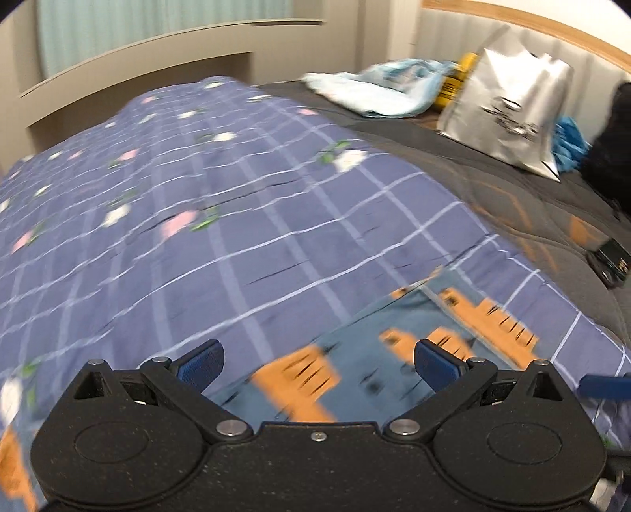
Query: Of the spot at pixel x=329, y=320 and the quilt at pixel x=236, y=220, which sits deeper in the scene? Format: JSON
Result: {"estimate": "quilt at pixel x=236, y=220"}
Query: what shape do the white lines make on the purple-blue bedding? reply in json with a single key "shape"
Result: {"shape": "grid of squares"}
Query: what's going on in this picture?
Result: a black two-fingered gripper is over a bed with purple-blue checked floral bedding and a blue and orange cloth, with a silver bag and some other things on a grey surface behind.
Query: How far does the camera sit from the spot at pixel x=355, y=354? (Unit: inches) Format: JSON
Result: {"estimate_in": 7.1}
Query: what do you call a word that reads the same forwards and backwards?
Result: a palindrome
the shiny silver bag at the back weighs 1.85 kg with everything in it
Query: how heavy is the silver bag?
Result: 1.85 kg
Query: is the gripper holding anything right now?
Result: no, nothing between its fingers
